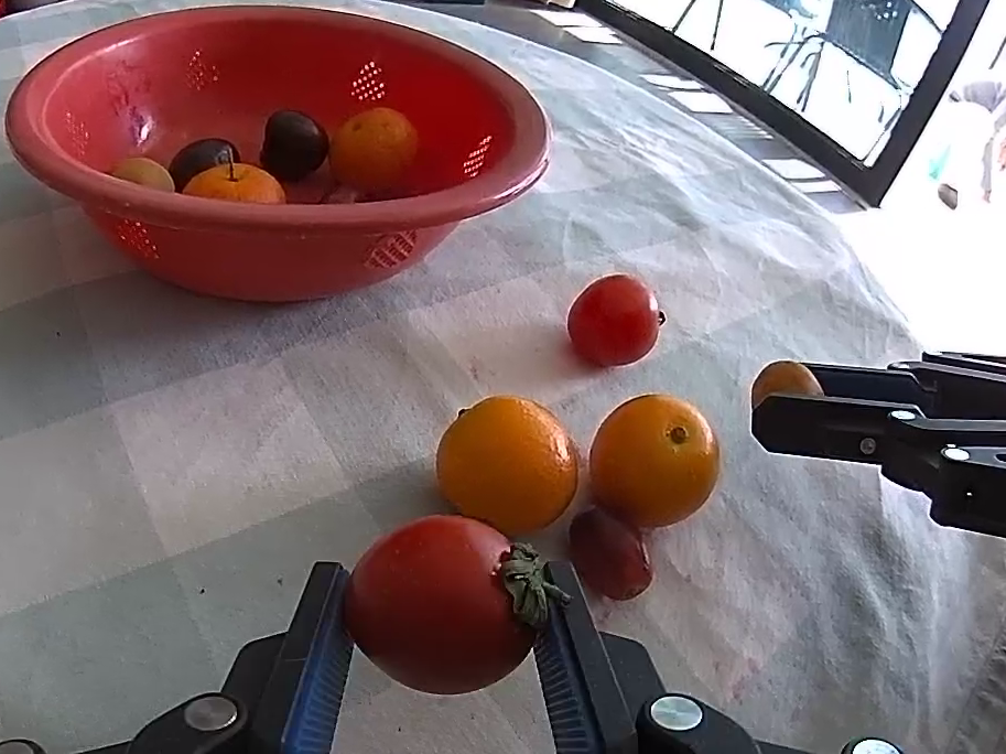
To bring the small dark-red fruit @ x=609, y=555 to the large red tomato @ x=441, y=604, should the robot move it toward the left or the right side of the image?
Left.
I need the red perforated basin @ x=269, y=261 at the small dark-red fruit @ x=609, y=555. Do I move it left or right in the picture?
Right.
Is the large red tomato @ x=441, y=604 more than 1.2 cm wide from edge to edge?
Yes.
